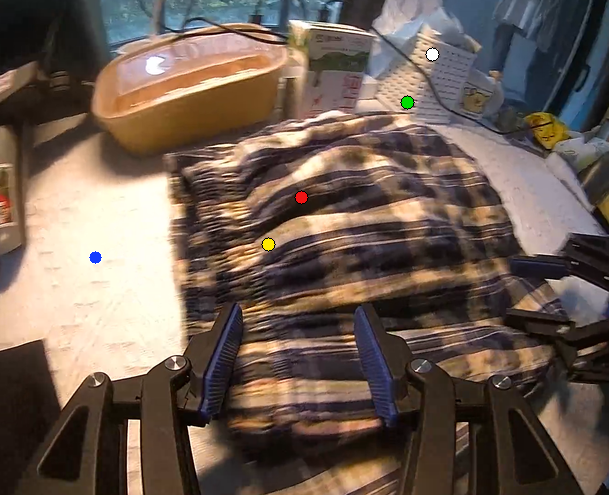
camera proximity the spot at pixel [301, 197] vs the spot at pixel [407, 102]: the spot at pixel [301, 197]
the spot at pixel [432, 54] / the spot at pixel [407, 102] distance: 7.2 centimeters
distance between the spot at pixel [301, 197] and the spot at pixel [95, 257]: 13.6 centimeters
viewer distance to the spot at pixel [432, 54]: 23.7 centimeters
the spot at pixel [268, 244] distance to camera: 13.4 centimeters
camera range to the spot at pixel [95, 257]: 14.4 centimeters
